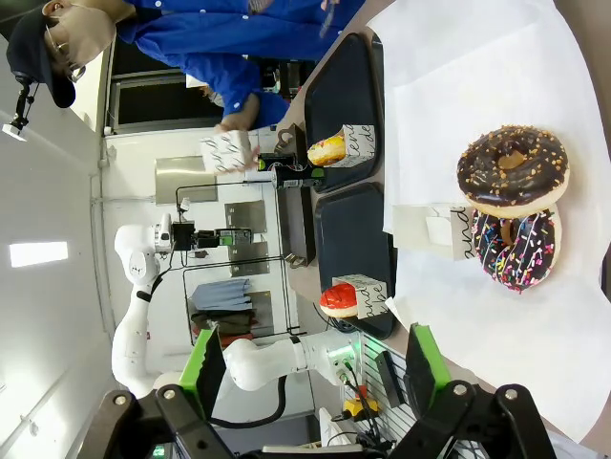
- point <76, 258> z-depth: 10.5 feet
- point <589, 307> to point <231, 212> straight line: 14.4 feet
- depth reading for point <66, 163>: 10.0 feet
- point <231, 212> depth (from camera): 14.5 feet
